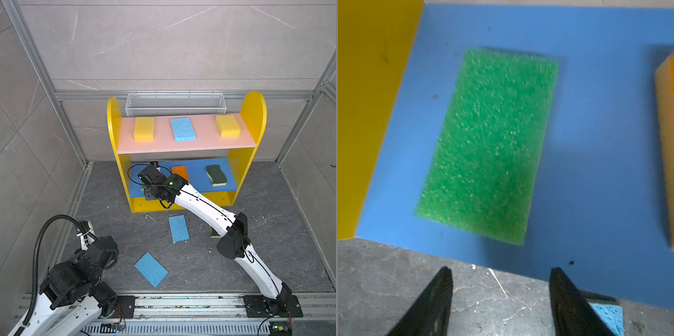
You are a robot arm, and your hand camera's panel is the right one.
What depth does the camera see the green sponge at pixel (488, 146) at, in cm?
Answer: Close to 11.9 cm.
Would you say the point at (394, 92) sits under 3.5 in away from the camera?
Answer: No.
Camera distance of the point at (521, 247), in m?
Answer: Roughly 0.122 m.
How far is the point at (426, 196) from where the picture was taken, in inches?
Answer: Close to 4.6 in.
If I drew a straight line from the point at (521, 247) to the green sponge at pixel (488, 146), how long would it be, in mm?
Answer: About 65 mm apart.
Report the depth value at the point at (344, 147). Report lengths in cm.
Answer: Maybe 11.8 cm.
